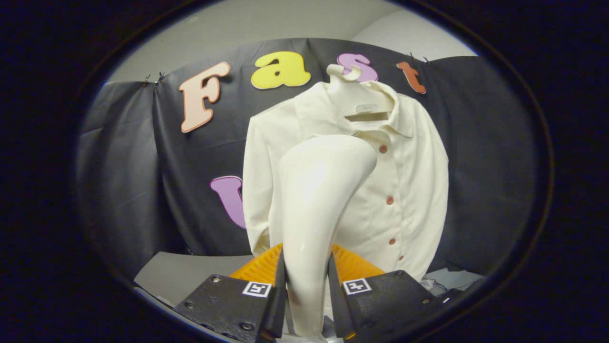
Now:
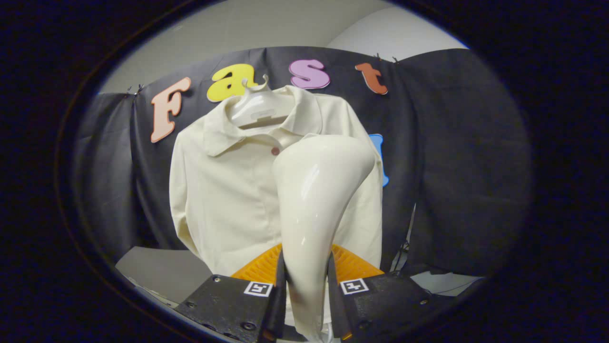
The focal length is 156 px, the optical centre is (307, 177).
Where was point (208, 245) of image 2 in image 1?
hidden
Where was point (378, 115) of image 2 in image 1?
hidden
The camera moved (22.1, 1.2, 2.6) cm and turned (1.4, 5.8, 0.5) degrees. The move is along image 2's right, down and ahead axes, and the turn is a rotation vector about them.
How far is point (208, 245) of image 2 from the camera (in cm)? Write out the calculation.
Match in image 1: hidden, so can't triangulate
Depth by eye ≈ 22.9 cm
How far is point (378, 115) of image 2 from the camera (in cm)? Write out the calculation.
Match in image 1: hidden, so can't triangulate
Depth by eye ≈ 72.1 cm
